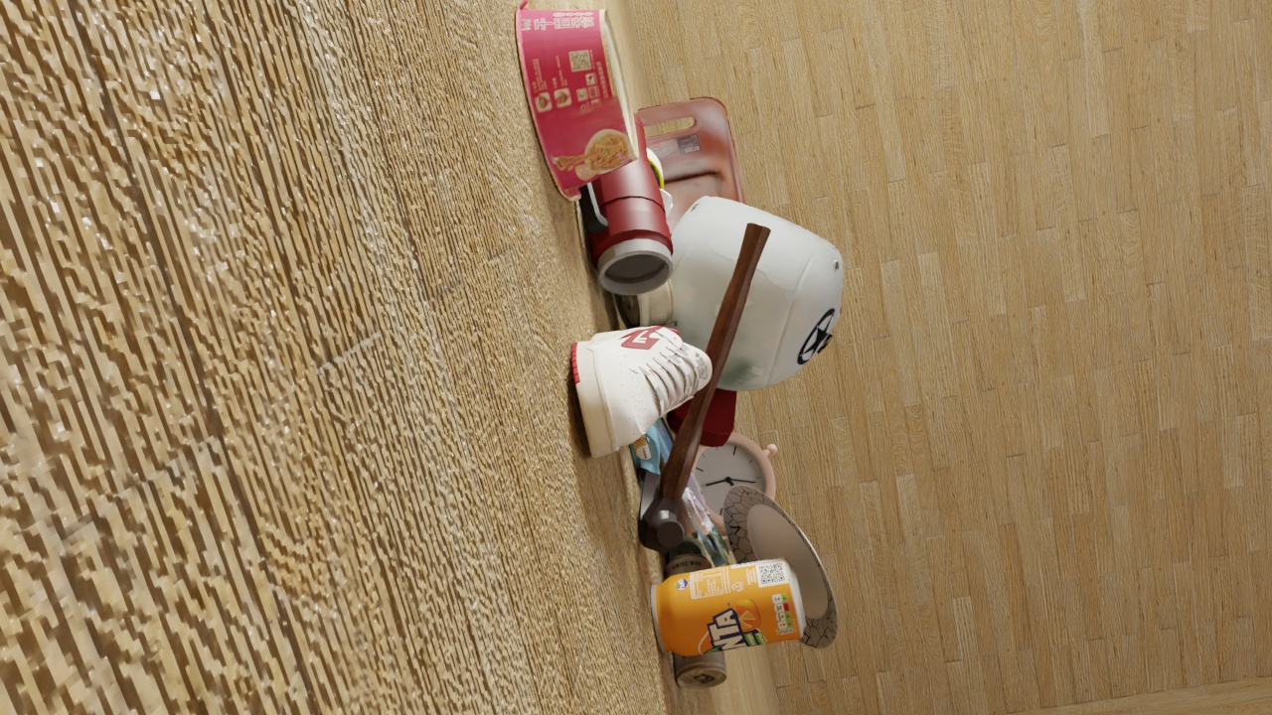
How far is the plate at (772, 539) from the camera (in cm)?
95.4
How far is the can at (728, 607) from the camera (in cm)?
89.9
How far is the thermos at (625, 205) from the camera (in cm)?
96.0
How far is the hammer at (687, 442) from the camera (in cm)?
87.2
